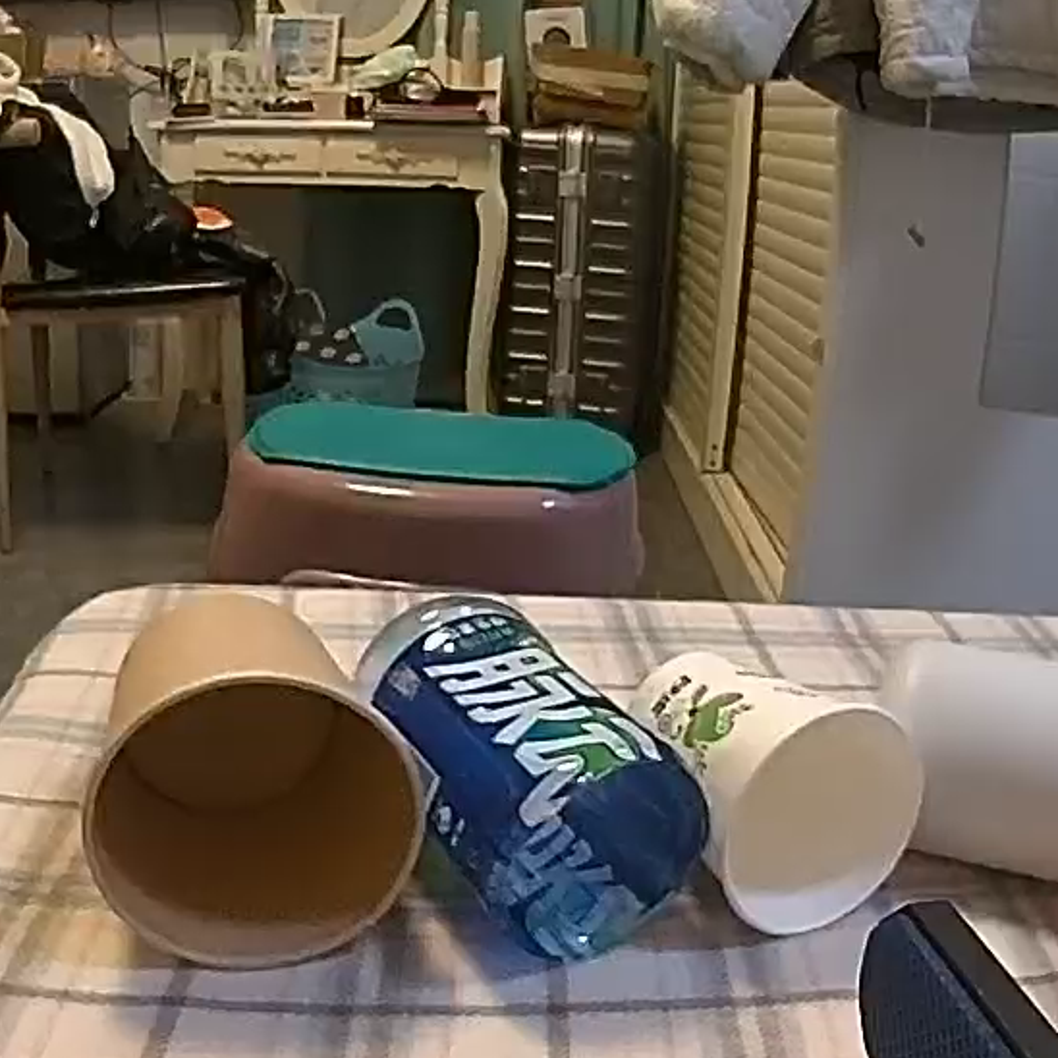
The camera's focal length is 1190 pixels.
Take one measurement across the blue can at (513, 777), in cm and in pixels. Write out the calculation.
Real size: about 6.0 cm
Endpoints: (444, 847), (600, 691)
Size in the image = sqrt((600 - 444)^2 + (847 - 691)^2) = 221 px
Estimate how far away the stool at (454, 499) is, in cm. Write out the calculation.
Real size: about 31.6 cm
Endpoints: (227, 490), (636, 507)
Size in the image = sqrt((636 - 227)^2 + (507 - 490)^2) = 409 px
Distance from the camera = focal length * real size / size in the image = 1190 * 31.6 / 409 = 91.9 cm
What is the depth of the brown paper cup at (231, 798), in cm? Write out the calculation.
Real size: about 9.1 cm
Endpoints: (106, 901), (355, 697)
Size in the image = sqrt((355 - 106)^2 + (901 - 697)^2) = 322 px
Distance from the camera = focal length * real size / size in the image = 1190 * 9.1 / 322 = 33.6 cm
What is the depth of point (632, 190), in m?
2.326
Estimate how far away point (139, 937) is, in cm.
32.1
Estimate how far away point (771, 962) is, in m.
0.314
